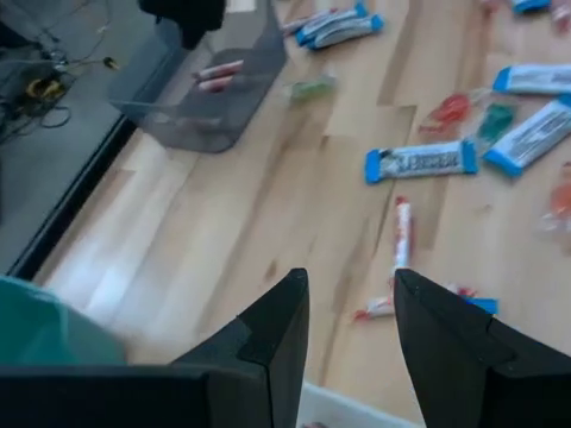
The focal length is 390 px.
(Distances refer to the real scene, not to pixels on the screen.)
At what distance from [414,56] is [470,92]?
0.09 m

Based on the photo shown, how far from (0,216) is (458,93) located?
2491mm

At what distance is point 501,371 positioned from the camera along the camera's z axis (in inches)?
2.10

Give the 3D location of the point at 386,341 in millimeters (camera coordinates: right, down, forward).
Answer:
(71, 91, 267)

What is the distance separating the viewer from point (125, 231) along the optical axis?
429 millimetres

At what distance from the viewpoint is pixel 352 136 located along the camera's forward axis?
382 mm

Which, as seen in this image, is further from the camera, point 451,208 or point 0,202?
point 0,202

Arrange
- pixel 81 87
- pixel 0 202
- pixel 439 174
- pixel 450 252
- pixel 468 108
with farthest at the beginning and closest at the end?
pixel 81 87 > pixel 0 202 > pixel 468 108 > pixel 439 174 > pixel 450 252

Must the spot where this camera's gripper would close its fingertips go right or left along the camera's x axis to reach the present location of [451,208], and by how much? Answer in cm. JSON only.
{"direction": "right", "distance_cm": 11.5}

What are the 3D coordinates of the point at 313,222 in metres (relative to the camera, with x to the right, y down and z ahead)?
(0.026, 0.008, 0.345)

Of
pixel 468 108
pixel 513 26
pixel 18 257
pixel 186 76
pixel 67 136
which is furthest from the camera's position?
pixel 67 136

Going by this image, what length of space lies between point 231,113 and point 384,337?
279 mm

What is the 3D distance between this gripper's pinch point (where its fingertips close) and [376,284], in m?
0.19

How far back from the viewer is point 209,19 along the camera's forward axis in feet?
0.98

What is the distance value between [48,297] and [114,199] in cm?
17.7

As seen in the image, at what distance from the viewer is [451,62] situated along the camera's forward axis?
1.268 feet

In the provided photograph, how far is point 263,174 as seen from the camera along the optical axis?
1.310 feet

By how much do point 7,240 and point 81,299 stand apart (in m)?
2.03

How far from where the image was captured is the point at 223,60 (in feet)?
1.77

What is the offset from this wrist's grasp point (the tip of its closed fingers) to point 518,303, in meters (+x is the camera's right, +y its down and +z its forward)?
(0.138, 0.041, 0.139)

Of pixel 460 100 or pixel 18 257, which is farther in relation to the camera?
pixel 18 257

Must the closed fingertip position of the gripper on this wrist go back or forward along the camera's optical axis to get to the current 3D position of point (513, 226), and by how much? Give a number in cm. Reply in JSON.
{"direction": "forward", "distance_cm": 16.7}

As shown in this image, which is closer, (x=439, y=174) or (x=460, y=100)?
(x=439, y=174)

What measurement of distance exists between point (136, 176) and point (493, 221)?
0.39 m

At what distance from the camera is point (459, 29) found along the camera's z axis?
40.9cm

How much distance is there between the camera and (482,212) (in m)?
0.29

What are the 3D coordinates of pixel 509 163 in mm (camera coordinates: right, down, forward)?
(179, -40, 293)
